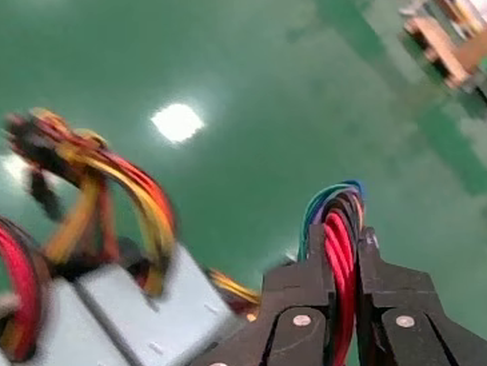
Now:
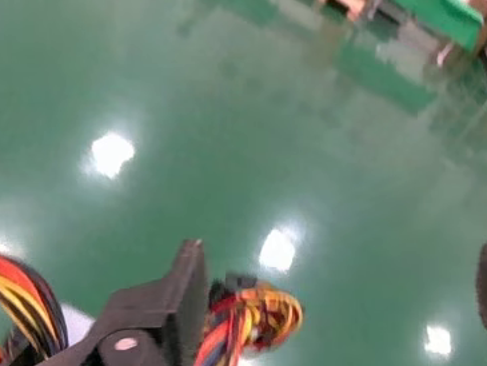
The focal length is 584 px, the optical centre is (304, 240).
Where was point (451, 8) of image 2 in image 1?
out of view
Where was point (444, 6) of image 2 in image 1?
out of view
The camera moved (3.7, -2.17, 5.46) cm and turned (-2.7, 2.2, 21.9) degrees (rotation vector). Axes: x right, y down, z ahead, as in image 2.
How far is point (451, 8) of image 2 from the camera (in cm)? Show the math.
In image 1: out of view, so can't triangulate
Depth ≈ 522.5 cm
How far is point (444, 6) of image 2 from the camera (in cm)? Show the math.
In image 1: out of view, so can't triangulate
Depth ≈ 520.8 cm
